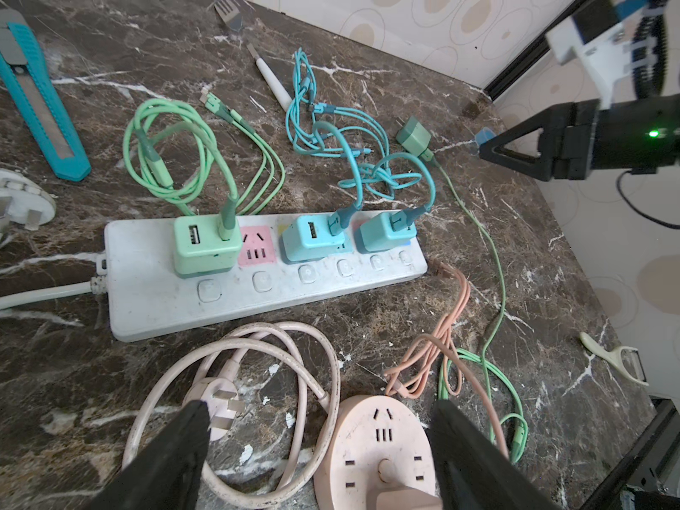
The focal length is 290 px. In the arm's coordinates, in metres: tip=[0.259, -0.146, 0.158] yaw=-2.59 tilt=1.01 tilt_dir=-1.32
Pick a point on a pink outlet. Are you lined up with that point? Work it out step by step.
Pink outlet: at (256, 247)
Going straight down, the gripper lands at: (235, 418)
Offset right in the picture ≈ 0.000 m
Offset up in the picture ≈ 0.121 m
Picture right, in the arm's axes = (cos(yaw), sin(yaw)) = (cos(-2.59), sin(-2.59)) = (-0.852, -0.524)
Picture up, in the arm's axes = (-sin(yaw), cos(yaw)) = (0.524, -0.852)
Move = offset right × picture right + offset up × picture up = 0.000 × (-0.852, -0.524) + 0.121 × (0.524, -0.852) = (0.063, -0.103) m
Goal = tip + move = (0.259, -0.146) + (0.063, -0.103) = (0.322, -0.249) m
Length of the move = √(0.063² + (-0.103)²) = 0.121 m
Lined up (within 0.02 m)? 0.121 ≥ 0.02, so no
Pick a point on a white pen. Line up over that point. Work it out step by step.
White pen: at (274, 86)
Going straight down, the gripper lands at: (235, 418)
Offset right in the picture ≈ 0.006 m
Offset up in the picture ≈ 0.346 m
Picture right, in the arm's axes = (cos(yaw), sin(yaw)) = (cos(-2.59), sin(-2.59)) = (-0.852, -0.524)
Picture up, in the arm's axes = (-sin(yaw), cos(yaw)) = (0.524, -0.852)
Move = offset right × picture right + offset up × picture up = 0.006 × (-0.852, -0.524) + 0.346 × (0.524, -0.852) = (0.176, -0.298) m
Goal = tip + move = (0.259, -0.146) + (0.176, -0.298) = (0.435, -0.444) m
Length of the move = √(0.176² + (-0.298)²) = 0.346 m
Lined up to begin with (within 0.02 m)? 0.346 ≥ 0.02, so no
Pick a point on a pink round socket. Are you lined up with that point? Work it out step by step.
Pink round socket: at (378, 441)
Going straight down, the gripper lands at: (235, 418)
Offset right in the picture ≈ 0.114 m
Offset up in the picture ≈ -0.016 m
Picture right, in the arm's axes = (cos(yaw), sin(yaw)) = (cos(-2.59), sin(-2.59)) = (-0.852, -0.524)
Picture up, in the arm's axes = (-sin(yaw), cos(yaw)) = (0.524, -0.852)
Move = offset right × picture right + offset up × picture up = 0.114 × (-0.852, -0.524) + (-0.016) × (0.524, -0.852) = (-0.106, -0.046) m
Goal = tip + move = (0.259, -0.146) + (-0.106, -0.046) = (0.153, -0.192) m
Length of the move = √((-0.106)² + (-0.046)²) = 0.116 m
Lined up (within 0.02 m)? 0.116 ≥ 0.02, so no
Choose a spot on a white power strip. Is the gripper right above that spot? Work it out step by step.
White power strip: at (267, 273)
Going straight down, the gripper lands at: (235, 418)
Offset right in the picture ≈ 0.012 m
Offset up in the picture ≈ 0.100 m
Picture right, in the arm's axes = (cos(yaw), sin(yaw)) = (cos(-2.59), sin(-2.59)) = (-0.852, -0.524)
Picture up, in the arm's axes = (-sin(yaw), cos(yaw)) = (0.524, -0.852)
Move = offset right × picture right + offset up × picture up = 0.012 × (-0.852, -0.524) + 0.100 × (0.524, -0.852) = (0.042, -0.091) m
Goal = tip + move = (0.259, -0.146) + (0.042, -0.091) = (0.301, -0.237) m
Length of the move = √(0.042² + (-0.091)²) = 0.100 m
Lined up (within 0.02 m)? 0.100 ≥ 0.02, so no
